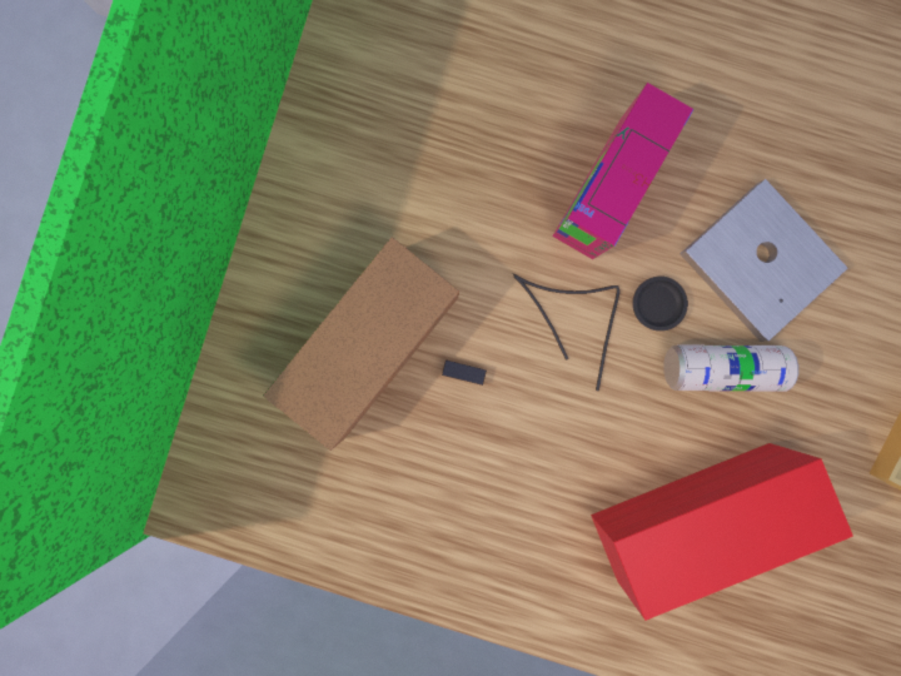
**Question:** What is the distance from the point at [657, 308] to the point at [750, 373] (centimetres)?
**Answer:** 12.3 cm

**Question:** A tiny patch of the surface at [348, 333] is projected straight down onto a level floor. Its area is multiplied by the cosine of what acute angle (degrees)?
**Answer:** 0°

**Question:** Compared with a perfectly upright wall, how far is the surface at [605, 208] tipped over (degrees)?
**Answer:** 90°

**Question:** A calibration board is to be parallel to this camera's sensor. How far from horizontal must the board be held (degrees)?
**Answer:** 1°

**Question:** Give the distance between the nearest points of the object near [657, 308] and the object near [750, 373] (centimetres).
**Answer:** 2.0 cm

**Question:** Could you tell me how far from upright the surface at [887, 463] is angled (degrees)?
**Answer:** 1°

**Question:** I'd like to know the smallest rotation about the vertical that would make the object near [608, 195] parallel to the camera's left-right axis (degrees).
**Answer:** 60°

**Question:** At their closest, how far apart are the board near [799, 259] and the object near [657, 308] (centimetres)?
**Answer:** 2.9 cm

